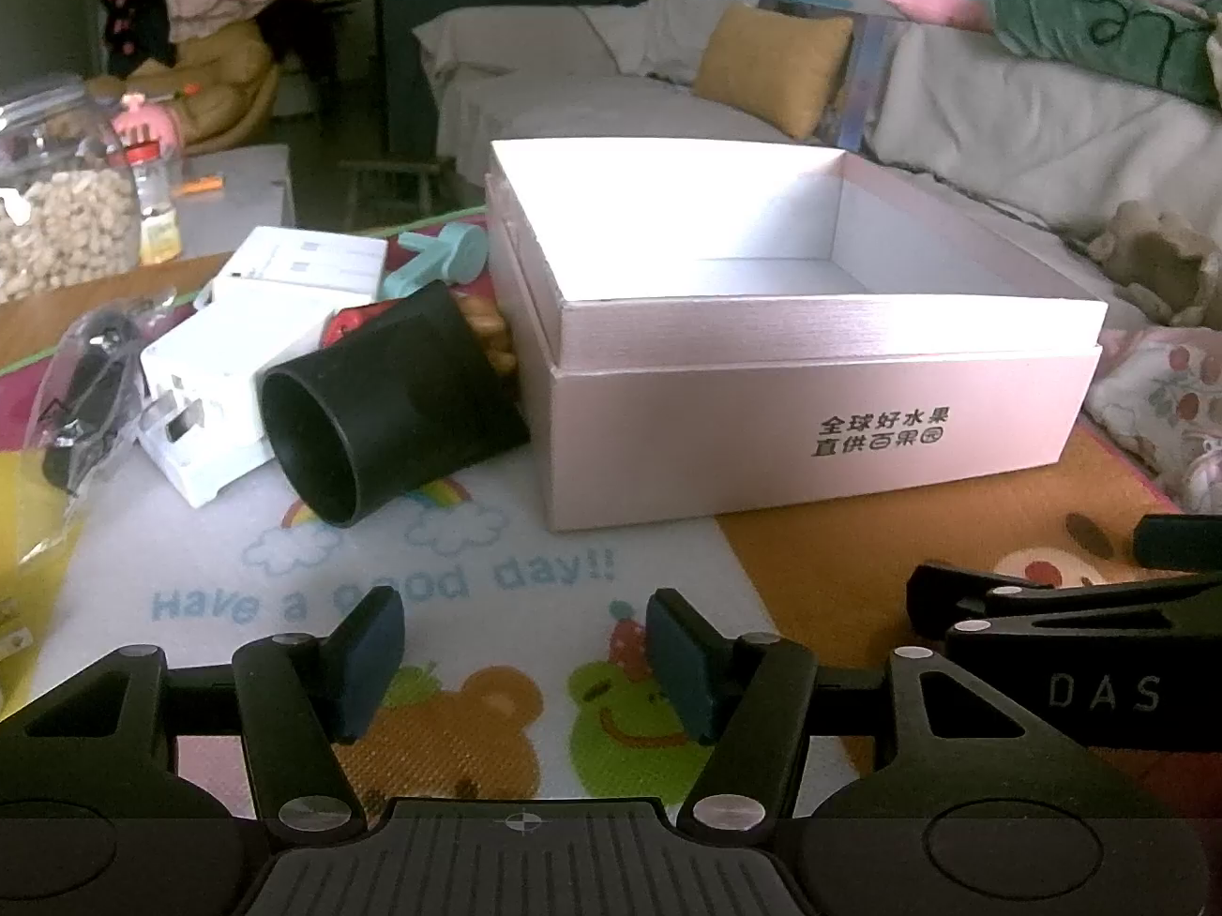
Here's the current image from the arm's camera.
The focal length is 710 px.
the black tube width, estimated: 49 mm.
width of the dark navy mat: Not in this picture.
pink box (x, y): (800, 422)
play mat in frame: Yes.
